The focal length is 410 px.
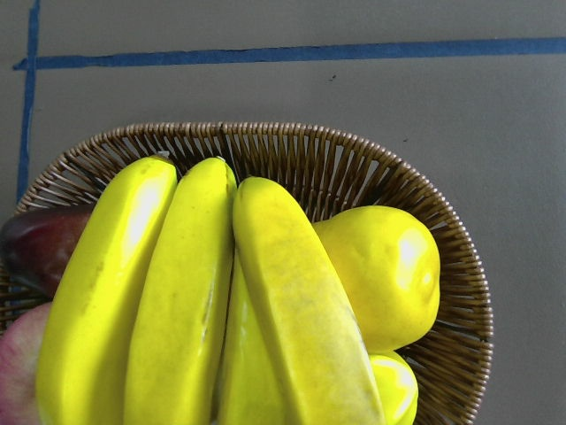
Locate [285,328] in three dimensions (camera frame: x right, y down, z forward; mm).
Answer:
(0, 49, 169)

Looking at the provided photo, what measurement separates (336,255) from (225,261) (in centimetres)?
5.5

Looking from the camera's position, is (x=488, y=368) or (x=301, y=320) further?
(x=488, y=368)

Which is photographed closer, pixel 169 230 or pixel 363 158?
pixel 169 230

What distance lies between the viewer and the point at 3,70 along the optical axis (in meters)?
0.332

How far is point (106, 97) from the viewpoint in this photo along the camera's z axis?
1.027 feet

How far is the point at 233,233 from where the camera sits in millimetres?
207

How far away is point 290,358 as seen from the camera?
16.5cm

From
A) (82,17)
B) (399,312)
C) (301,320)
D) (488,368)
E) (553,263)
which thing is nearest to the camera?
(301,320)

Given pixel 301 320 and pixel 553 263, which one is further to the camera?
pixel 553 263

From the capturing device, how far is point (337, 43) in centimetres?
27.9

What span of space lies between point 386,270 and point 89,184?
0.208 m

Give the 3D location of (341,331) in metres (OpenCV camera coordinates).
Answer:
(0.024, 0.051, 0.172)

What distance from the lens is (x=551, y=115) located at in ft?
0.828

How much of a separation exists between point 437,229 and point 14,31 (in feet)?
1.175

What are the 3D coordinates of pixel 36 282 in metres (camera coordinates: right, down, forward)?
(-0.148, 0.043, 0.243)

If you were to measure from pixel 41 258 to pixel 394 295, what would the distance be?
20.0 centimetres

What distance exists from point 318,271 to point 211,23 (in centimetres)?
21.1

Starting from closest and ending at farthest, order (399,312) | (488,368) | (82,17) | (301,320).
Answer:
(301,320) < (399,312) < (488,368) < (82,17)

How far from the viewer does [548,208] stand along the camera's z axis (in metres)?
0.252

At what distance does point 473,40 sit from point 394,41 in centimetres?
4.9

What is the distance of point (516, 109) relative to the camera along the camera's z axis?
0.256 meters

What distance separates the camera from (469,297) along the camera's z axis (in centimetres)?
22.6
